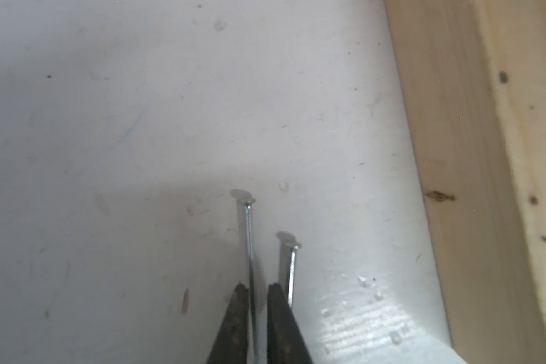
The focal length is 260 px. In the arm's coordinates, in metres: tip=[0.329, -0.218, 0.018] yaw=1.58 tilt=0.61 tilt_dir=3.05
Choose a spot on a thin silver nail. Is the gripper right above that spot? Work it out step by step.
Thin silver nail: at (248, 243)
Going straight down, the gripper lands at: (255, 288)
Error right in the image ≈ -0.003 m
Error up in the image ≈ 0.017 m
Image right, in the arm's axes = (cos(yaw), sin(yaw)) = (cos(1.58), sin(1.58)) = (-0.009, 1.000)
Image up, in the arm's axes = (-sin(yaw), cos(yaw)) = (-1.000, -0.009)
Move = error right × image right + error up × image up = -0.003 × (-0.009, 1.000) + 0.017 × (-1.000, -0.009) = (-0.017, -0.003) m
Target = tip + move = (0.329, -0.218) + (-0.017, -0.003) = (0.312, -0.221) m
Length of the move = √((-0.017)² + (-0.003)²) = 0.017 m
Lined up (within 0.02 m)? 0.017 < 0.02, so yes
